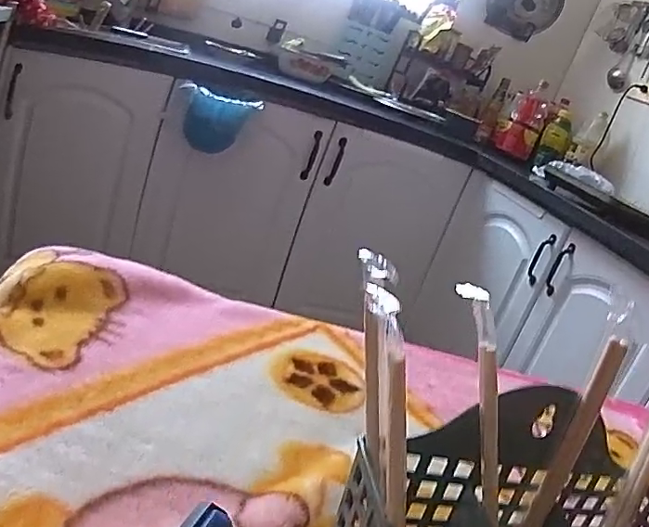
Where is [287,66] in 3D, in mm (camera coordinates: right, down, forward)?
(-130, -584, 1637)

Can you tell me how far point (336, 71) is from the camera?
1.827 meters

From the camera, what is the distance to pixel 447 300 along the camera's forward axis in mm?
1531

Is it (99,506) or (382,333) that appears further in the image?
(99,506)

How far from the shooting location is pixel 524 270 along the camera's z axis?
1264 millimetres

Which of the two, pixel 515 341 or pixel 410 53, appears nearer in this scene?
pixel 515 341

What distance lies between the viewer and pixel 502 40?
1.921 meters

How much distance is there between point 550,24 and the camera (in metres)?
1.926

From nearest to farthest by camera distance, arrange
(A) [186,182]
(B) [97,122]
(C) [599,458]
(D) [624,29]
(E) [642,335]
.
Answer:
1. (C) [599,458]
2. (E) [642,335]
3. (B) [97,122]
4. (A) [186,182]
5. (D) [624,29]

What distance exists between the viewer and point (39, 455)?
1.035 feet

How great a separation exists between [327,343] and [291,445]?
0.584ft

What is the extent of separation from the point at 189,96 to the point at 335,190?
0.453m

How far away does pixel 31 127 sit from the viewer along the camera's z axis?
1.181 m

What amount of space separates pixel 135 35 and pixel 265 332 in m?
1.081

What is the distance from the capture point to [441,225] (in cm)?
157.3

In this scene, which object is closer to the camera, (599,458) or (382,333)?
(382,333)

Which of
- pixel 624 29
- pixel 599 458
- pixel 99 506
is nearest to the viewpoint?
pixel 599 458

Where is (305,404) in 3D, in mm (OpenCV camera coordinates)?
(-17, 113, 459)

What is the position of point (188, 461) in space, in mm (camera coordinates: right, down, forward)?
(-94, 126, 356)

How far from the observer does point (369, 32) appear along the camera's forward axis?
1833 mm

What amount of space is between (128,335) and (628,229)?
1014mm

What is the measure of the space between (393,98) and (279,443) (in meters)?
1.421

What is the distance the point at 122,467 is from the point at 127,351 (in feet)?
0.449
